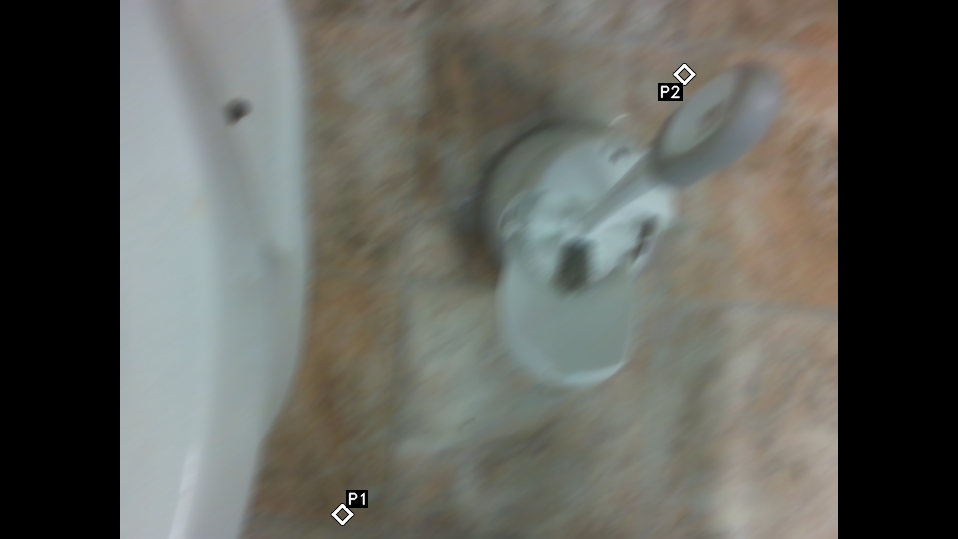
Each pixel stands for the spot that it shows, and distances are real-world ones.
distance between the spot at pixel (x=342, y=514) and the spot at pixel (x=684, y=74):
44.1 centimeters
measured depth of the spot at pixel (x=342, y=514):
75.4 centimeters
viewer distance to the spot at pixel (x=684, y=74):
75.1 centimeters
